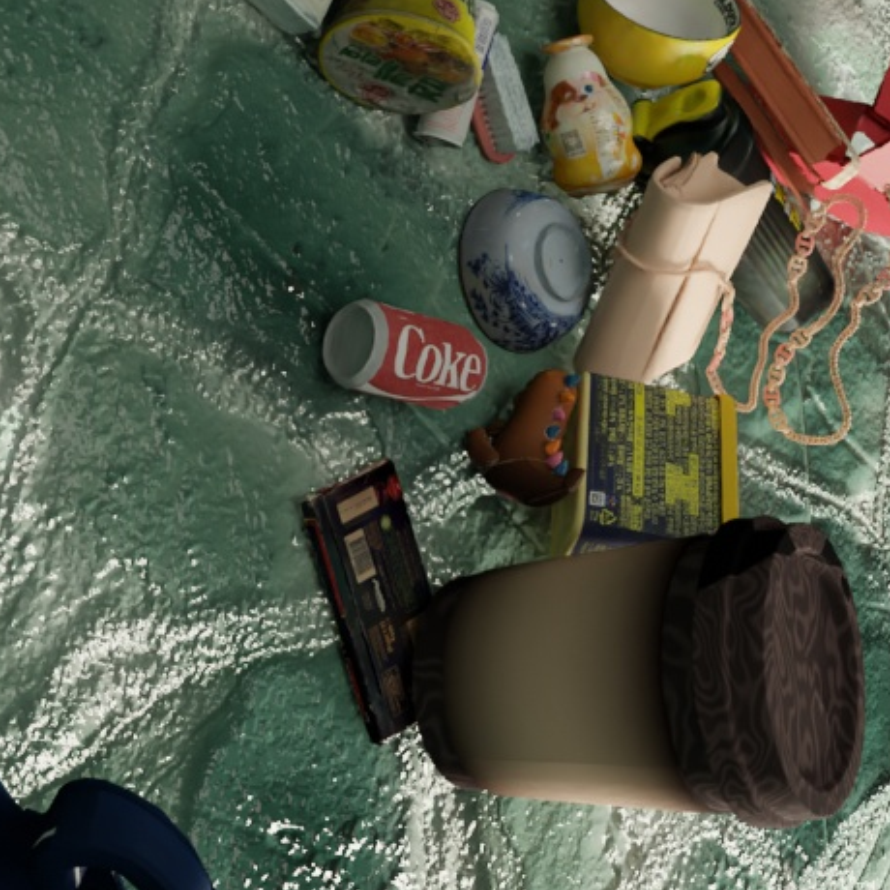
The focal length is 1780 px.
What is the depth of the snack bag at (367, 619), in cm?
104.9
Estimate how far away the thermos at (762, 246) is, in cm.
131.6
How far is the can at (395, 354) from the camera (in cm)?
106.8
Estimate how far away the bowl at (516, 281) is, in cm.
117.9
